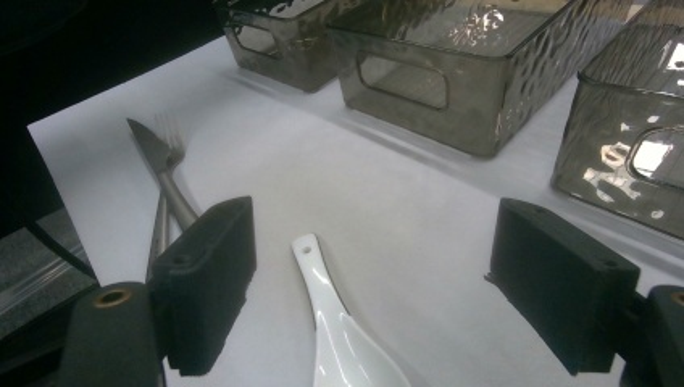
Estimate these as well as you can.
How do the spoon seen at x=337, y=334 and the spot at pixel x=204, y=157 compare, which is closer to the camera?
That's the spoon seen at x=337, y=334.
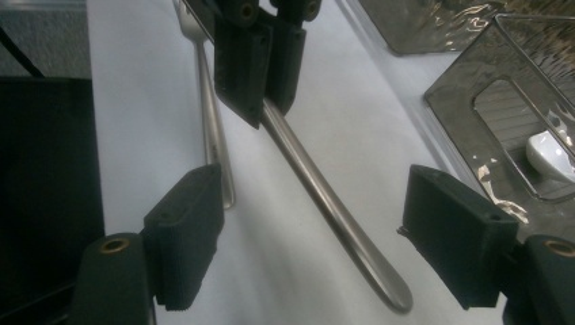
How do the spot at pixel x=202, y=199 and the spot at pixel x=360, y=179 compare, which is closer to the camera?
That's the spot at pixel x=202, y=199.
